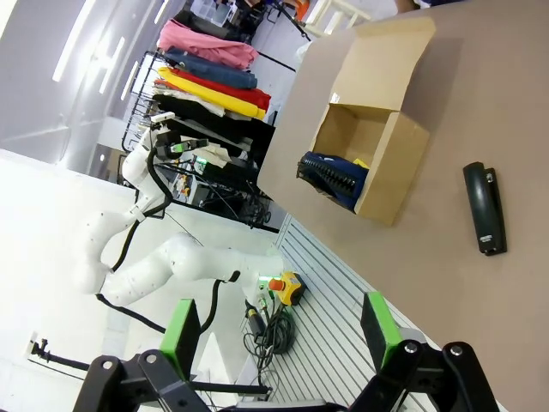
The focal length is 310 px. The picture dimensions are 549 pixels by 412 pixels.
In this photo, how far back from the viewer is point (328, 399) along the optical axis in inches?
27.29

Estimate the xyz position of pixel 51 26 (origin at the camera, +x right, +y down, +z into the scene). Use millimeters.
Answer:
(-1983, -1655, 1870)

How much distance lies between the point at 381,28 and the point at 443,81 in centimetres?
18.0

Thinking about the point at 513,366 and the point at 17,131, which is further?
the point at 17,131

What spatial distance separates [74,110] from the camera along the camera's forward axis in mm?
3504

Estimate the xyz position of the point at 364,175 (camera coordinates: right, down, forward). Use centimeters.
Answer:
(15.0, -6.1, 50.1)

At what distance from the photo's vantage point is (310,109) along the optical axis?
0.919 meters

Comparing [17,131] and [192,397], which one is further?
[17,131]

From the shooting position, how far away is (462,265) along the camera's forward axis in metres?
0.375

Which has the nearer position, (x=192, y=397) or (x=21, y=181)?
(x=192, y=397)

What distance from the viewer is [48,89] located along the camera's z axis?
2412 mm

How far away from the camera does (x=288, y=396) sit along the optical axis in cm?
84.9

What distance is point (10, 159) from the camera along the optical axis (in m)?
1.499

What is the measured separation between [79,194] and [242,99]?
1.208 meters

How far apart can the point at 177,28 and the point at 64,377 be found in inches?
86.69

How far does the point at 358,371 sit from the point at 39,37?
10.095 ft

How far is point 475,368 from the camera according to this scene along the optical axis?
0.260 ft

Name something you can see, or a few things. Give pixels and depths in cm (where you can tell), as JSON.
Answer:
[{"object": "box", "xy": [383, 128]}, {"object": "pouch", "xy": [333, 176], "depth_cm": 51.8}]
